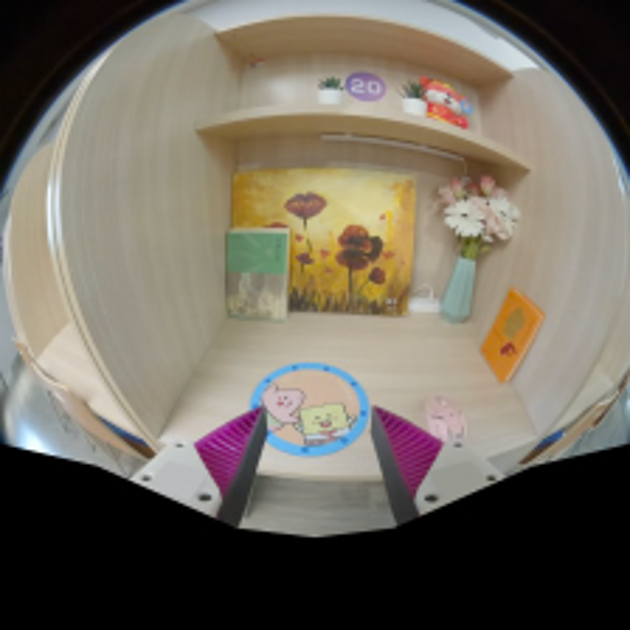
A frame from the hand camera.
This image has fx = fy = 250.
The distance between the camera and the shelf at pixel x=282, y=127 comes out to 44.6 cm.
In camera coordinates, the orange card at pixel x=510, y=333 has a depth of 42.5 cm.
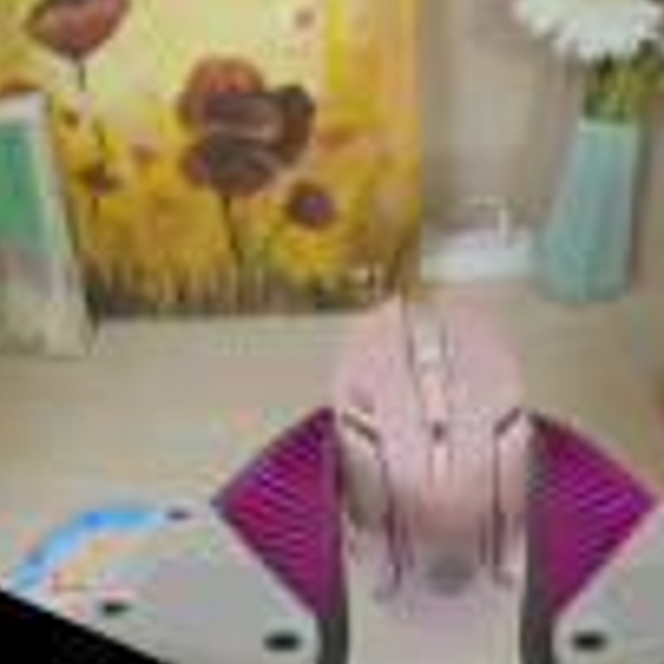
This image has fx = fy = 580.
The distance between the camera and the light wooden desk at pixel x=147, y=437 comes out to 47.0 cm.
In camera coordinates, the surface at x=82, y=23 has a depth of 39.8 cm.
